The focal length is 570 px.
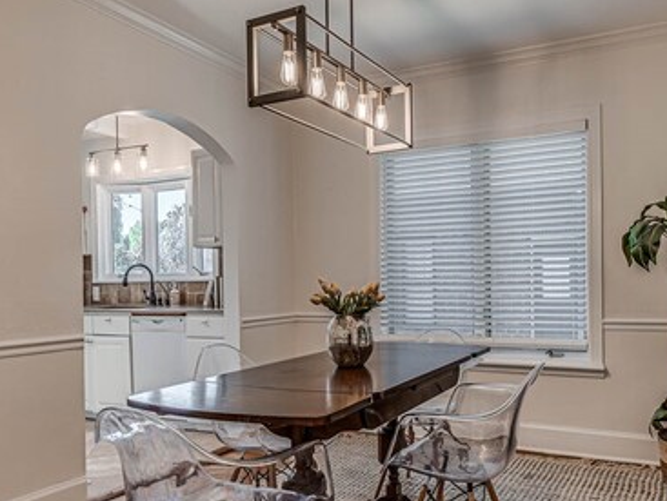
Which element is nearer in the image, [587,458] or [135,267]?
[587,458]

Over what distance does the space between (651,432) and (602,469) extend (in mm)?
396

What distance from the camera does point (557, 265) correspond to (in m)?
3.78

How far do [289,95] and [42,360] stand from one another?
6.34 ft

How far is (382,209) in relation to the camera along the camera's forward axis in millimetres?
4537

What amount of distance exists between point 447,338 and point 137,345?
268 centimetres

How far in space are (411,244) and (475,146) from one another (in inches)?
34.2

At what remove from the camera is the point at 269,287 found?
4.63 m

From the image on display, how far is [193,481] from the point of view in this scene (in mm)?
1843

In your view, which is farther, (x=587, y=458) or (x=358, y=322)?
(x=587, y=458)

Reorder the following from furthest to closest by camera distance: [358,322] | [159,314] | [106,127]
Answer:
[106,127], [159,314], [358,322]

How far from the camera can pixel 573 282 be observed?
3715mm

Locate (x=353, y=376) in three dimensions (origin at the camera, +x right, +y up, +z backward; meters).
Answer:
(0.09, -0.53, -2.34)

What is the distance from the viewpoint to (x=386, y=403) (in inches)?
84.4

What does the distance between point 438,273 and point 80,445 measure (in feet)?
8.36

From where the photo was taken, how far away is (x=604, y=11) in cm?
336

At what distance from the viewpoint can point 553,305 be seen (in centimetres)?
378

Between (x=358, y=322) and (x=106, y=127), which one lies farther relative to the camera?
(x=106, y=127)

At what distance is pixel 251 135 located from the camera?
456 centimetres

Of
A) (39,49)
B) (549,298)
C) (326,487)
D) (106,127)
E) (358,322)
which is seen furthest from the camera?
(106,127)

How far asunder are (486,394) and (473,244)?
1470 mm

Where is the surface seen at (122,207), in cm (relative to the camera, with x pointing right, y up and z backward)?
(-217, 41, -655)

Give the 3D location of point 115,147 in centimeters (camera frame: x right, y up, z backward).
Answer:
(-217, 101, -644)
